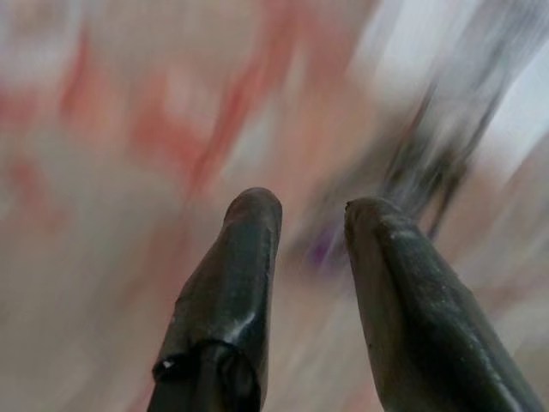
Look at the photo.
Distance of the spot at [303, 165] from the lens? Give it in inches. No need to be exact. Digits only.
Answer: 6
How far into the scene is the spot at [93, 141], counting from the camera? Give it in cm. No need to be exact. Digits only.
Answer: 13
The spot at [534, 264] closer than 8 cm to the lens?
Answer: no
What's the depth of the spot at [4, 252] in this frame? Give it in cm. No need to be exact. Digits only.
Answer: 16
